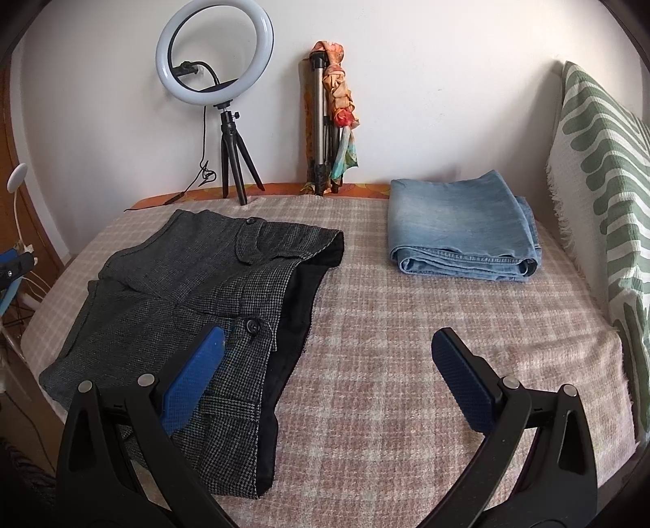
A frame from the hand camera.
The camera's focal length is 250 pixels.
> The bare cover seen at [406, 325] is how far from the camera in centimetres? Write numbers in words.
twenty-six centimetres
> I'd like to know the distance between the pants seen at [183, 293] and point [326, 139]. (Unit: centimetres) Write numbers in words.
thirty-six centimetres
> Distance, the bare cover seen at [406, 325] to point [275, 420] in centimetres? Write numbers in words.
seventeen centimetres
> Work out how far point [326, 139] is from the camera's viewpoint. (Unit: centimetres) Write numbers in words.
forty-four centimetres
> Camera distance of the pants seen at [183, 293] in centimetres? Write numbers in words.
twenty-eight centimetres
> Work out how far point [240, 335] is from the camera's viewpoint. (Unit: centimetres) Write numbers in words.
twenty-three centimetres
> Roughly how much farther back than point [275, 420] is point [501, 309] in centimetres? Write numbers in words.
seven centimetres
